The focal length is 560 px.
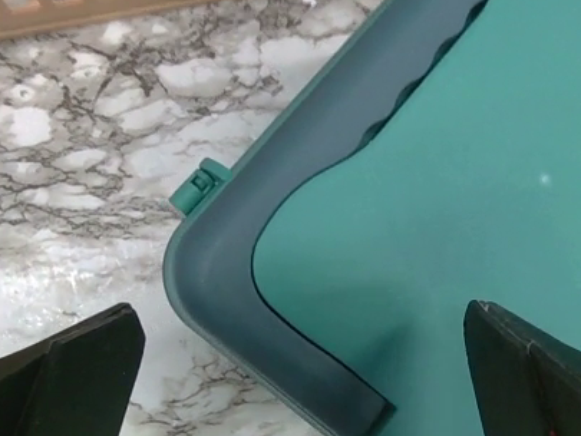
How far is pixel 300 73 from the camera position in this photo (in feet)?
1.086

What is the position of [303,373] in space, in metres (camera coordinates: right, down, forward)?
(0.004, 0.044, 0.157)

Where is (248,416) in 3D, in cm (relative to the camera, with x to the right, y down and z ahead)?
(-2.2, 10.8, 30.2)

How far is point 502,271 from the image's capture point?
0.557 ft

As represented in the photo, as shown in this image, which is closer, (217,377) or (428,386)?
(428,386)

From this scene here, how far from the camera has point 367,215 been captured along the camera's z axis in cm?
16.5

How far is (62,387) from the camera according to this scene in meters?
0.106

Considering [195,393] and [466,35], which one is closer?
[466,35]

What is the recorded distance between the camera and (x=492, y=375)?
0.404 feet

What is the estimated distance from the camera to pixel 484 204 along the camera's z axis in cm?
17.2

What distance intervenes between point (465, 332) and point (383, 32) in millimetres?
94

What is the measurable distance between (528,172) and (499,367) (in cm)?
8.0

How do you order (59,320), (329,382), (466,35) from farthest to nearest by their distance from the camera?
(59,320), (466,35), (329,382)

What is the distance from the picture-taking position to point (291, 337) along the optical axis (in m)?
0.158

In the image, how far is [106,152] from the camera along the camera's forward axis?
30.9 centimetres

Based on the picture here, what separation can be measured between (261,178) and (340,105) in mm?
33

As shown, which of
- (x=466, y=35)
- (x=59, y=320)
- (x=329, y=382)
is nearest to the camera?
(x=329, y=382)

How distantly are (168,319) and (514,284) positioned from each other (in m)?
0.192

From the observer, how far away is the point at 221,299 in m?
0.157

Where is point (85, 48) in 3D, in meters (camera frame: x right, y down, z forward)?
(-0.110, -0.091, 0.314)

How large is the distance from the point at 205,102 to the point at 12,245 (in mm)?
126

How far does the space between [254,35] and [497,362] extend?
0.259 metres

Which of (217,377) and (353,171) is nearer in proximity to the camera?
(353,171)
